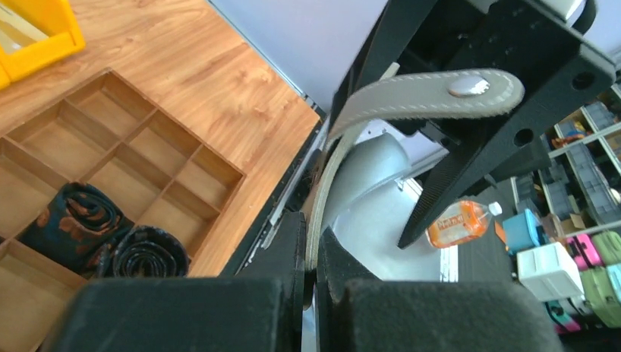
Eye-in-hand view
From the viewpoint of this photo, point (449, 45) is 18 centimetres away.
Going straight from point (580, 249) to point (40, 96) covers 474 centimetres.
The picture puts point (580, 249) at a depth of 361 centimetres.
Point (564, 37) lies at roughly 15 centimetres from the camera.
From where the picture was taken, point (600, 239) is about 359 centimetres away.
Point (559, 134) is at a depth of 472 centimetres.
